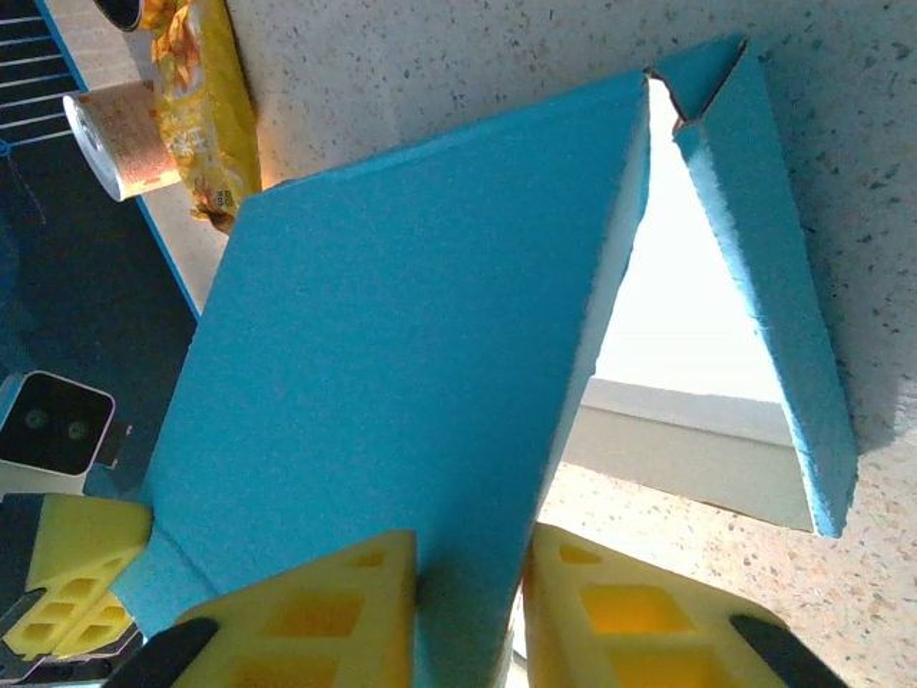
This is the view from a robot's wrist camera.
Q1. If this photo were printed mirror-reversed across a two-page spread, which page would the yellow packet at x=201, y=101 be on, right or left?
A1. Right

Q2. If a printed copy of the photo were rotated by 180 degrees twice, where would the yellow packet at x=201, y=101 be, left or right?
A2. Left

